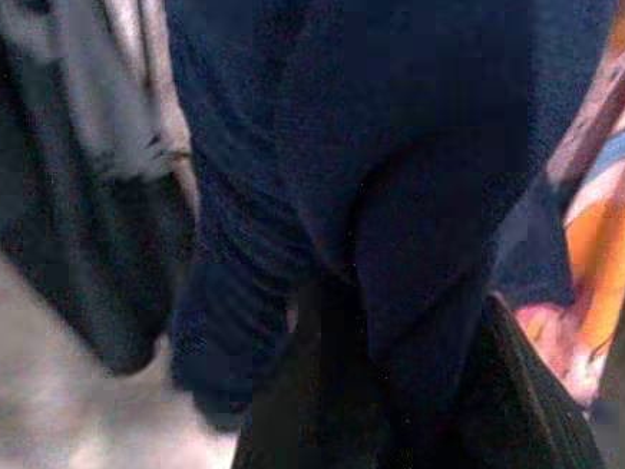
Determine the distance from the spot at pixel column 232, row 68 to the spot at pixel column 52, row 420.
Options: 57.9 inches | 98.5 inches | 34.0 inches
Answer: 34.0 inches
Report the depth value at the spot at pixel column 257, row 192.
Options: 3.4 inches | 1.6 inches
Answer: 3.4 inches
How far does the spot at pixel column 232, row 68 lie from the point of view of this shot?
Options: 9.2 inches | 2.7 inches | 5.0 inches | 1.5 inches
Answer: 2.7 inches
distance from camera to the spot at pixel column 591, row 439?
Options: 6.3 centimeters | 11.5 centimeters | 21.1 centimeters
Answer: 6.3 centimeters
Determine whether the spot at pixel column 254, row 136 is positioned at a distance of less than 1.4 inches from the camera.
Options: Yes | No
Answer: No
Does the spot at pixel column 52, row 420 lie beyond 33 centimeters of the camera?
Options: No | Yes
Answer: Yes
